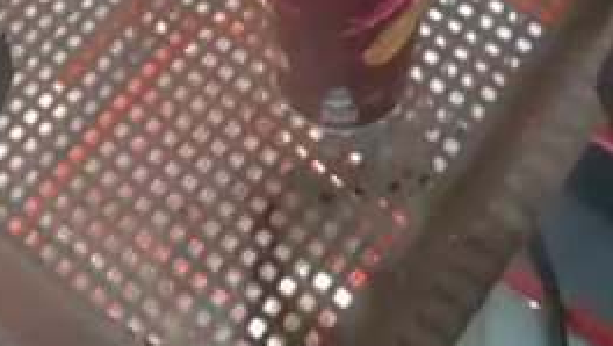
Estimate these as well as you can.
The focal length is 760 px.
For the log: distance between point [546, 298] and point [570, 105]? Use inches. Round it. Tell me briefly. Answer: Straight-line distance, point [546, 298] to point [570, 105]: 34 inches.
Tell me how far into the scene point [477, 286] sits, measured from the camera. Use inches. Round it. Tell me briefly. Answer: From the lens, point [477, 286] is about 11 inches away.
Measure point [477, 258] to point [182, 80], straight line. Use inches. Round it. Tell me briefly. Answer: Measured in 3D, the distance from point [477, 258] to point [182, 80] is 8 inches.
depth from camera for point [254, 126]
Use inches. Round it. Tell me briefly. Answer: Point [254, 126] lies at roughly 15 inches from the camera.
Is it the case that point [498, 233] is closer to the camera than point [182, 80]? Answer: yes
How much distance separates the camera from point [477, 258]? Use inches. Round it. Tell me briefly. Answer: From the lens, point [477, 258] is about 11 inches away.
